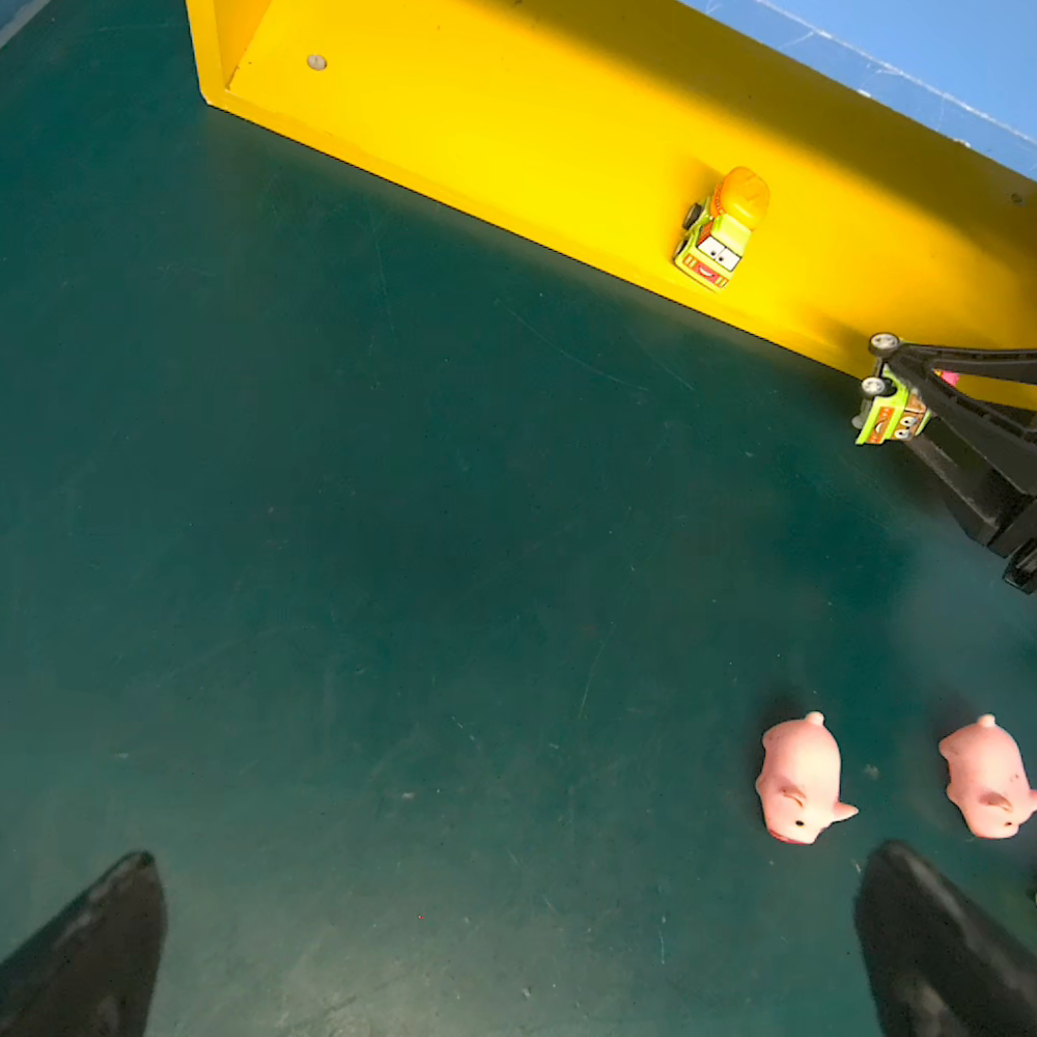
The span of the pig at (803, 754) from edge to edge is 1.3 in.
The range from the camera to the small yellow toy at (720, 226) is 13.0 in.
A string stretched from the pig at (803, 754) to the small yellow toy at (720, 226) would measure 8.7 in.
